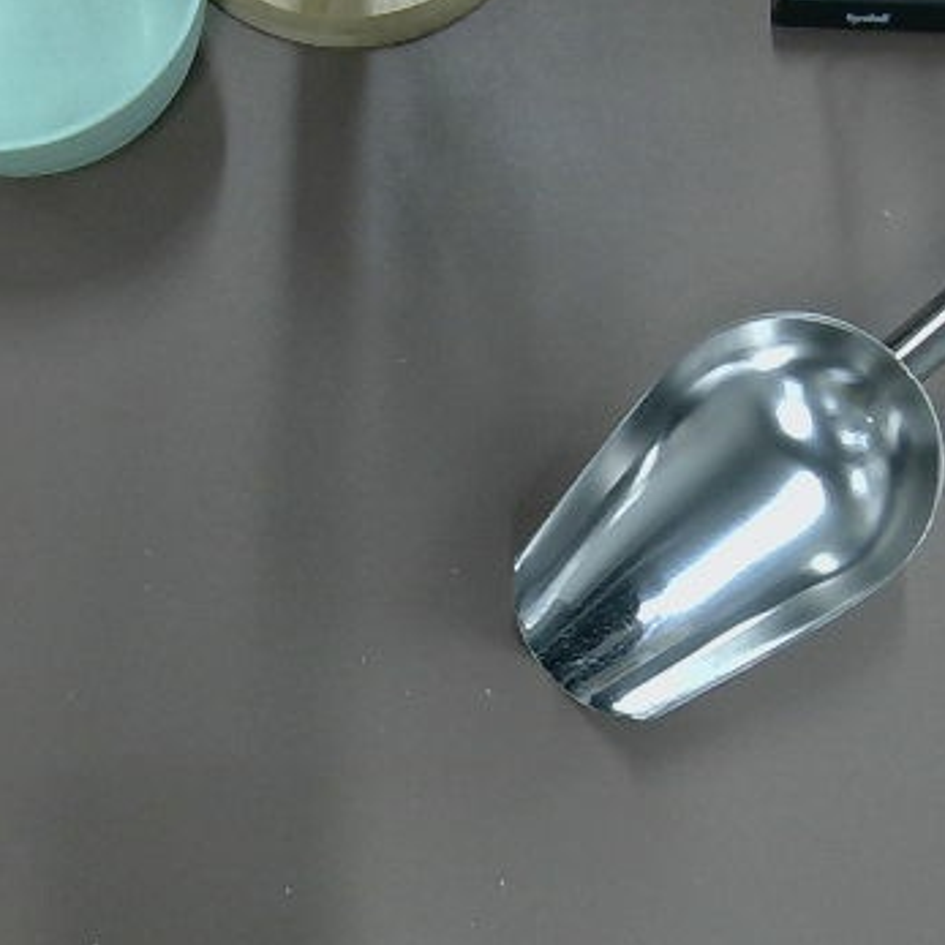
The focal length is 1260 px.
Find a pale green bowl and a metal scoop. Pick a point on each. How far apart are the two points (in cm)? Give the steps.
Pale green bowl: at (14, 50), depth: about 45.6 cm
Metal scoop: at (763, 491), depth: about 41.4 cm
Gap across the image: about 30.8 cm
Depth gap = 45.6 - 41.4 = 4.2 cm
Total distance = sqrt(gap across the image^2 + depth gap^2) = sqrt(30.8^2 + 4.2^2) = 31.1 cm
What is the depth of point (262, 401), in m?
0.442
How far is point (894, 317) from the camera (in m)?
0.450
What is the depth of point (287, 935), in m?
0.412
